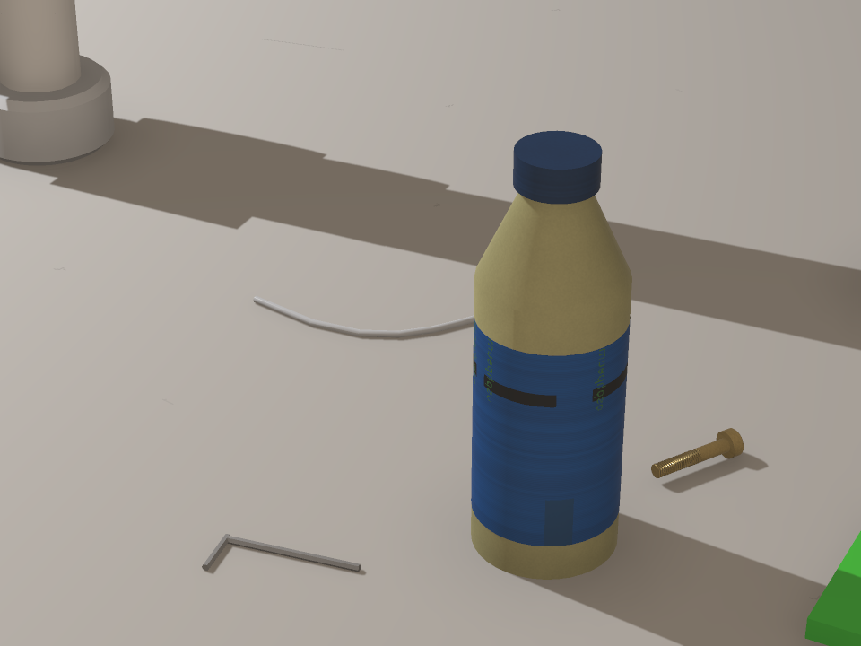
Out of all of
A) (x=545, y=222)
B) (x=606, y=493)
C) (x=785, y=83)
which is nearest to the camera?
(x=545, y=222)

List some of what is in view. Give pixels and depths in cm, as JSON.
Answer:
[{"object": "bottle", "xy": [550, 369], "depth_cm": 74.8}, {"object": "bolt", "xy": [722, 445], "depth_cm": 85.6}]

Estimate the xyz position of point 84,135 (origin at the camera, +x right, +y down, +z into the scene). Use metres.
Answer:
(-0.173, -0.094, 1.083)

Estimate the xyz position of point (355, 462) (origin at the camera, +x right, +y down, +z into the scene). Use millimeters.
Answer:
(-30, 55, 859)

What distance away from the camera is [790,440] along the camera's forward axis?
0.873 m

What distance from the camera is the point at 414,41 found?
122.0 centimetres

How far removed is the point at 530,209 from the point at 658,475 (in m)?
0.155

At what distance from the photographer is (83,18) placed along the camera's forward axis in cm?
124.8

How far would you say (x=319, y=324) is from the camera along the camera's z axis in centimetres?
94.7

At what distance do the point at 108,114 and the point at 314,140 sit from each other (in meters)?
0.105

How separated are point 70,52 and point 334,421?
29.5 centimetres

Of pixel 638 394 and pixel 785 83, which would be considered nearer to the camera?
pixel 638 394

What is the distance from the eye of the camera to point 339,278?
98.7cm

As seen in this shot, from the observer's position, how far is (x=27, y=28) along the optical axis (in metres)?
1.059

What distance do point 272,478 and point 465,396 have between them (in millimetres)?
97

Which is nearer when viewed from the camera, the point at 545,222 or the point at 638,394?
the point at 545,222

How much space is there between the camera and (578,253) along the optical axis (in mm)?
736

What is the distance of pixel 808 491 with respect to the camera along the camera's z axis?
2.765ft
